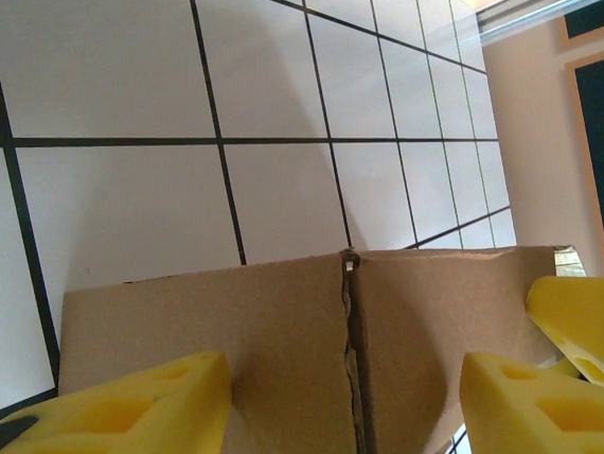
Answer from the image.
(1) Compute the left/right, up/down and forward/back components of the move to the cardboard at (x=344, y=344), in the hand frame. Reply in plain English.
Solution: Along the gripper's own axes, the cardboard at (x=344, y=344) is offset from the fingertips by 0.0 centimetres right, 2.0 centimetres up and 1.3 centimetres back.
